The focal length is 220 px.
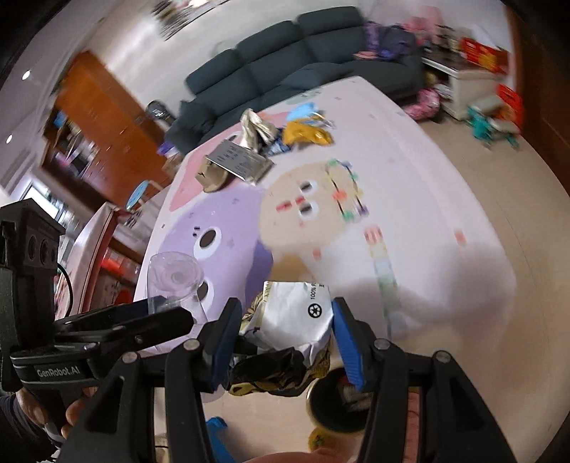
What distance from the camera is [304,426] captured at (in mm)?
635

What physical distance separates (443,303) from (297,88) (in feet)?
5.010

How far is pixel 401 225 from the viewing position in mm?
224

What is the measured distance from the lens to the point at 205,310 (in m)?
0.290

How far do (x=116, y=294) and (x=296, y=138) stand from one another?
1.858 metres

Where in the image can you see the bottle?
(175, 281)

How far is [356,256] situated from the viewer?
232mm

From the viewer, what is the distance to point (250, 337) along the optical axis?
0.342ft

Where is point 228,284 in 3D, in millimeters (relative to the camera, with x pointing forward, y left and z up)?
(294, 81, -54)

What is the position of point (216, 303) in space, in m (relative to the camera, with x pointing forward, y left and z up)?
(0.286, 0.098, -0.082)

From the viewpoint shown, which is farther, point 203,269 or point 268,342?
point 203,269

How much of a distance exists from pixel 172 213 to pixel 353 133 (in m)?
0.449

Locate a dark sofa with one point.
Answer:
(285, 57)

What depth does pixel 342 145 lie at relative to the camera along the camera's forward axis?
1.101 ft

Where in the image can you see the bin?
(335, 402)

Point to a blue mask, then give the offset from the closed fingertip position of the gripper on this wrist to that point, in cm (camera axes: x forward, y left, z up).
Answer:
[303,107], offset (28.6, -3.7, 34.4)

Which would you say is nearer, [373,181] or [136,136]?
[373,181]

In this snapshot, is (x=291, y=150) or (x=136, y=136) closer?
(x=291, y=150)

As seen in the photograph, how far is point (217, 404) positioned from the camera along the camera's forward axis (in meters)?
0.800

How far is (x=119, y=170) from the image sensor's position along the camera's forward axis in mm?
2048
